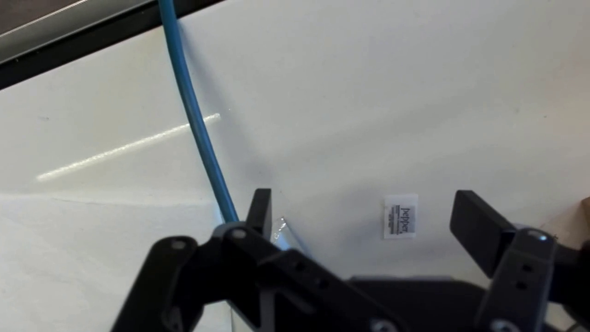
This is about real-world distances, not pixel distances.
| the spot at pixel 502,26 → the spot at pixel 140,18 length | 8.8 inches. |
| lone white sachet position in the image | 399,216 |
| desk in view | Y. |
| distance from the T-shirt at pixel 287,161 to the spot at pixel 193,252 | No T-shirt visible. |
